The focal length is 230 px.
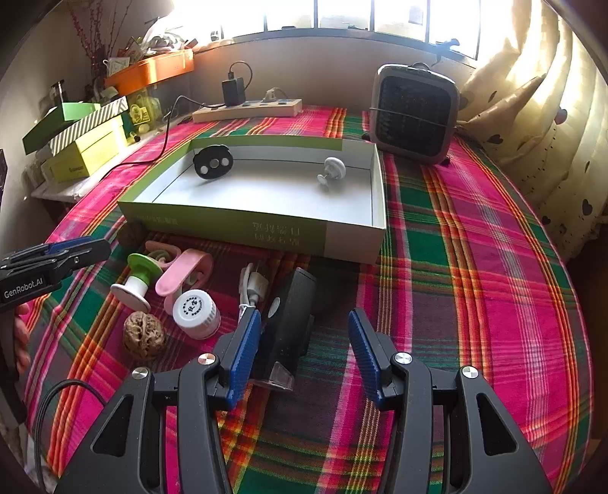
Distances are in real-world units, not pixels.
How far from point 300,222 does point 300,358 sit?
0.082 meters

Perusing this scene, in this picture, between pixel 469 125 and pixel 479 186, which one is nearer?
pixel 479 186

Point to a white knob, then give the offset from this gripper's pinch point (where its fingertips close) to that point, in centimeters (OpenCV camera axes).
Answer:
(333, 169), offset (3.0, -12.4, 9.7)

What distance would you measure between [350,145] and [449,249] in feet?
0.498

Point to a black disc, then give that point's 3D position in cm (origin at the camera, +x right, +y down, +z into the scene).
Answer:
(213,162), at (-10.0, -10.5, 23.7)

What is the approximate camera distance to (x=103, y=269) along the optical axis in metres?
0.168

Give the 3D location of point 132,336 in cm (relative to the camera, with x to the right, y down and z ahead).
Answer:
(-9.8, 4.6, 10.3)

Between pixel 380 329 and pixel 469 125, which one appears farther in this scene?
pixel 469 125

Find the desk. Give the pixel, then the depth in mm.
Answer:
[475, 289], 149 mm

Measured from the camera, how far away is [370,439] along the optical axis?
0.300 feet

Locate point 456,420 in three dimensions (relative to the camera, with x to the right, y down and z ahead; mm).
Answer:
(51, 55, 50)

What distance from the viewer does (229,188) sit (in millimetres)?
236

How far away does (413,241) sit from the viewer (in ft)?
0.603

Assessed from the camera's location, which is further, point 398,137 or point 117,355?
point 398,137

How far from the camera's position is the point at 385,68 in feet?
0.720

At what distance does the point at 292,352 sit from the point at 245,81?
0.697m

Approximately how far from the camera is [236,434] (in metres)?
0.094

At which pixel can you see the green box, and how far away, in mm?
[243,228], 162 mm

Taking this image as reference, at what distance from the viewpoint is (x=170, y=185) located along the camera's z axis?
25.1cm

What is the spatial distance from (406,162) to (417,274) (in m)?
0.194

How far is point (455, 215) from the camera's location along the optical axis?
0.686 feet
